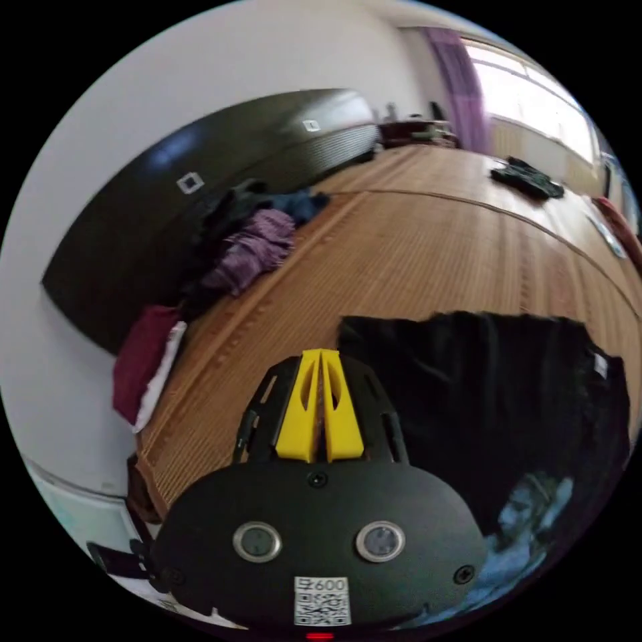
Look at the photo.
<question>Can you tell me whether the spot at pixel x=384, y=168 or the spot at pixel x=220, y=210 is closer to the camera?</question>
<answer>spot at pixel x=220, y=210</answer>
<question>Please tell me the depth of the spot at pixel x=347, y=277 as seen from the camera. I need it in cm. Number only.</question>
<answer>39.0</answer>
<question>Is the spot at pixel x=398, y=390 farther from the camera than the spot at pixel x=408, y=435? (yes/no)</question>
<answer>yes</answer>
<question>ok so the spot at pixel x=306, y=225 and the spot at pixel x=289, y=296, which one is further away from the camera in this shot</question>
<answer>spot at pixel x=306, y=225</answer>
